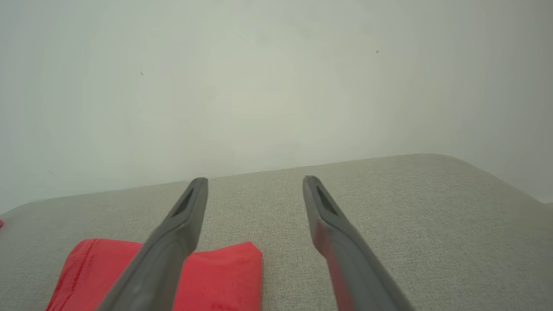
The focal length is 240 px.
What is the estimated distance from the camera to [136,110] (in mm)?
629

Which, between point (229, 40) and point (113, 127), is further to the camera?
point (113, 127)

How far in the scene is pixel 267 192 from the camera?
398 mm

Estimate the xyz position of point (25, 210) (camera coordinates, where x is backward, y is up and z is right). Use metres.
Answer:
(-0.497, -0.124, -0.581)

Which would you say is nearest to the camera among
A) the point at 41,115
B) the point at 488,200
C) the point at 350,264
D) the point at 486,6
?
the point at 350,264

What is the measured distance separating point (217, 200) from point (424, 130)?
1.761 ft

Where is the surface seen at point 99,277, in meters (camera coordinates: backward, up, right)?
(-0.225, -0.126, -0.184)

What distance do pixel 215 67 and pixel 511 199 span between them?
23.67 inches

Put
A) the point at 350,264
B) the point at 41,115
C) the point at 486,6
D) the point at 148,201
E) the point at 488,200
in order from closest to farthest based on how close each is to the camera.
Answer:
the point at 350,264 → the point at 488,200 → the point at 148,201 → the point at 486,6 → the point at 41,115

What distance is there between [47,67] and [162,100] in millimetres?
325

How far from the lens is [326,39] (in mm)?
568

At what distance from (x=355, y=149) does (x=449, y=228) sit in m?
0.379

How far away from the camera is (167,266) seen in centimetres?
6.6

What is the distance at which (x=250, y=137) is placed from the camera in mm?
641

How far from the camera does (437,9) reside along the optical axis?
0.542 metres

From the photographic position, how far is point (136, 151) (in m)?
0.664

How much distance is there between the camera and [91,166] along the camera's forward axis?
0.685 metres

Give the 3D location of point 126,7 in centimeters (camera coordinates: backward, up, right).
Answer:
(-56.0, 34.6, -35.0)

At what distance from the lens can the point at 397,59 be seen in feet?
1.881

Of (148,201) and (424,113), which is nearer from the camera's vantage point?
(148,201)

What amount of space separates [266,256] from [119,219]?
27.3 centimetres

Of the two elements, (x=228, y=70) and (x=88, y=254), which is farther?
(x=228, y=70)

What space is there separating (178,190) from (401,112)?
54.7 centimetres
